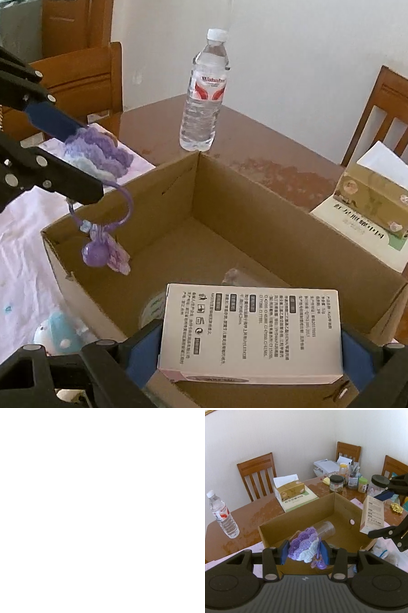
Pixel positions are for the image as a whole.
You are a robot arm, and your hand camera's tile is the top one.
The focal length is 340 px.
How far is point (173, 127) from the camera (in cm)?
63.4
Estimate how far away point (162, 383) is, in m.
0.217
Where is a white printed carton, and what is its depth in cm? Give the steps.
Pixel: (250, 333)
Endpoints: (250, 384), (253, 287)
Size in the image = sqrt((253 - 250)^2 + (384 - 287)^2) = 97 px
Real size ≈ 4.0 cm
Distance from the camera = focal length * real size / size in the image = 340 * 4.0 / 97 = 14.0 cm
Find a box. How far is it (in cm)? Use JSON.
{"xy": [291, 228], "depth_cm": 36.7}
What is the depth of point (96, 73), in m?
0.606
